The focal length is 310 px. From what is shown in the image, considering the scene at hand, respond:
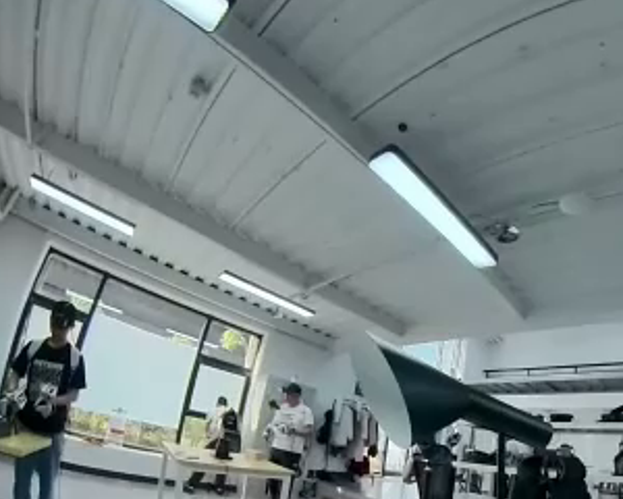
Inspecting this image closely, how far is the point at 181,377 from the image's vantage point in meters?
3.83

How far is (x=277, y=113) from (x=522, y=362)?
13.850ft

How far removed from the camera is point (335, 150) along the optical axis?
1881mm

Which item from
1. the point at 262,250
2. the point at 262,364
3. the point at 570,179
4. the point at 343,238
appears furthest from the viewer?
the point at 262,364

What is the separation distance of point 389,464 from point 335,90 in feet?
15.43

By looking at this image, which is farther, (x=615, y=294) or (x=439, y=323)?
(x=439, y=323)

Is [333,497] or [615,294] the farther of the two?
[333,497]

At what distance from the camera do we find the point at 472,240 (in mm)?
1606

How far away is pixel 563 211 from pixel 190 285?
3.82 m

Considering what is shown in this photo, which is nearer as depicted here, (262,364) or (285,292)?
(285,292)

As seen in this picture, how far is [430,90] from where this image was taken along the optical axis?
53.78 inches

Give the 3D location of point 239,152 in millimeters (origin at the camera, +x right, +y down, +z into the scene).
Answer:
(-451, -594, 2141)

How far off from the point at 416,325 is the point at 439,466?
211.1 centimetres

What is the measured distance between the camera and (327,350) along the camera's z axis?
4.39 metres

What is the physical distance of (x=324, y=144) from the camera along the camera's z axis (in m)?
1.88

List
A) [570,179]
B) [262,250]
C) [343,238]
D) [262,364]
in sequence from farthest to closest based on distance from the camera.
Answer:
[262,364] → [262,250] → [343,238] → [570,179]

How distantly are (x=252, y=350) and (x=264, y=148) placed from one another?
296.4 cm

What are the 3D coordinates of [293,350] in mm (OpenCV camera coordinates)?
(-283, 1303, 4220)

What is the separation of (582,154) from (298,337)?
12.580 feet

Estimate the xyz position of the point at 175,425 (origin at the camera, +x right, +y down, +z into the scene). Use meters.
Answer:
(-1.771, 1.903, 3.561)

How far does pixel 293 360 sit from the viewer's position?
4164 millimetres

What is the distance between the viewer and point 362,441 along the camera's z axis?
3.86m

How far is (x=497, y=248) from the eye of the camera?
1.98 metres
